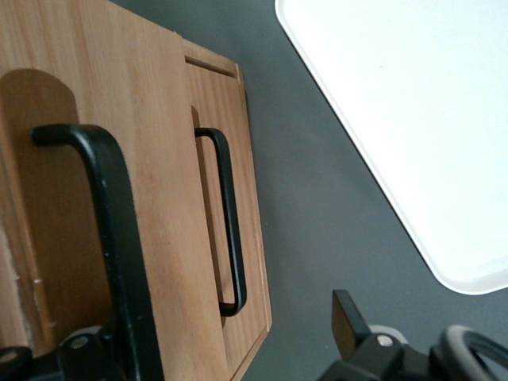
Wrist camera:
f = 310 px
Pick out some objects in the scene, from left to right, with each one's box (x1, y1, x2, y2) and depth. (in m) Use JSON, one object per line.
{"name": "wooden cabinet", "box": [0, 0, 271, 381], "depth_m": 0.162}
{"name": "white plastic tray", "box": [275, 0, 508, 294], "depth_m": 0.300}

